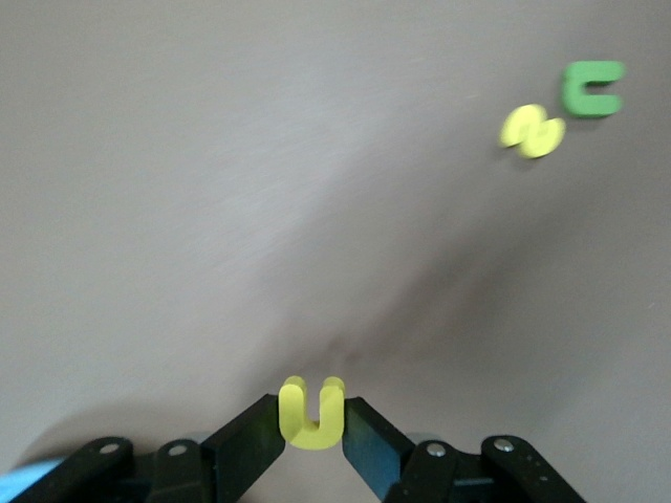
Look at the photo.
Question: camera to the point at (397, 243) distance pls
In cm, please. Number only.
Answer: 20.1

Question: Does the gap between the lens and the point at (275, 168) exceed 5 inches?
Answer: yep

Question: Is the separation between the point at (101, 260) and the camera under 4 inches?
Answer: nope

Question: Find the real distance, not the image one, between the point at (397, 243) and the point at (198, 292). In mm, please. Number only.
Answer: 105

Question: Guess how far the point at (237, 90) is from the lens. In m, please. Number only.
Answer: 0.195

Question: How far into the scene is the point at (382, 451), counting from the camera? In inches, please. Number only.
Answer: 4.6

